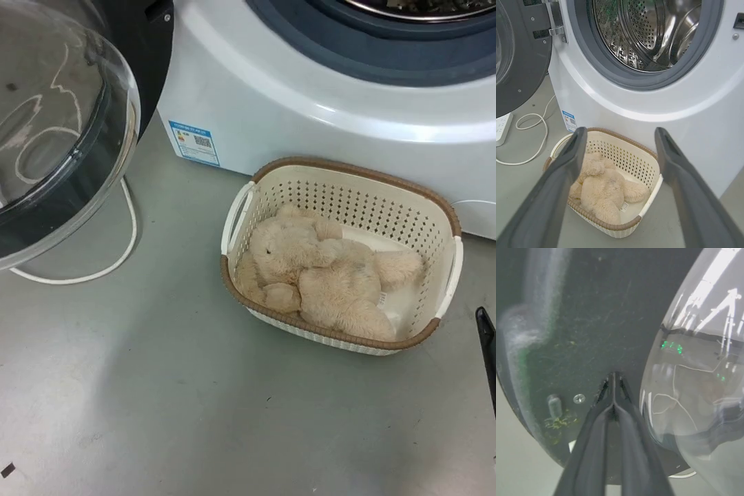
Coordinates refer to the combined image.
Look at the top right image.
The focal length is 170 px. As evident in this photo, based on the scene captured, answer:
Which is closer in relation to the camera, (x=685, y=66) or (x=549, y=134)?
(x=685, y=66)

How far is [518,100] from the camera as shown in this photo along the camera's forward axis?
48.3 centimetres

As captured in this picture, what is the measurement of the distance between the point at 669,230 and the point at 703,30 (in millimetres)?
492

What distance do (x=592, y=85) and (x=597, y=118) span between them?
10.8 centimetres

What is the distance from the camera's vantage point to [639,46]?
2.300 ft

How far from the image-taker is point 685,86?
0.351 meters

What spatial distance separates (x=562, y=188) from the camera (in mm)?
74

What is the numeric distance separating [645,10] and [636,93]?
0.402 metres

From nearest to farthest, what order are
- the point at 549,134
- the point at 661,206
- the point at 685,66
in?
the point at 685,66 → the point at 661,206 → the point at 549,134

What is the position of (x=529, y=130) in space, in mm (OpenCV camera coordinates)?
(-438, 34, 813)

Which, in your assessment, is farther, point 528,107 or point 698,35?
point 528,107

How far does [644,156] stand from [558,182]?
1.472ft

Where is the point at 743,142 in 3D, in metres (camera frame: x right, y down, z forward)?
(0.240, 0.035, 0.329)

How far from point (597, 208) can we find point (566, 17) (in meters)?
0.493

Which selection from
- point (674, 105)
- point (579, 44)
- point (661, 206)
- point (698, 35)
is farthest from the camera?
point (661, 206)

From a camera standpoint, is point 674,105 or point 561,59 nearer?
point 674,105

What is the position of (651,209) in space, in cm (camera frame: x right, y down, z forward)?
(9.5, 25.8, 51.5)

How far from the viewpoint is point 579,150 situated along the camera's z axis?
0.309 feet

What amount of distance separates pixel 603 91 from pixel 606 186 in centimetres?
26.7

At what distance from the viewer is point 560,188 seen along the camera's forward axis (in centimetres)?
7.3

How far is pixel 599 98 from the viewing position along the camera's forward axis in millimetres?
514

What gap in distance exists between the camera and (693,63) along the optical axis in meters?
0.318

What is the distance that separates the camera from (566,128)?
0.813 m
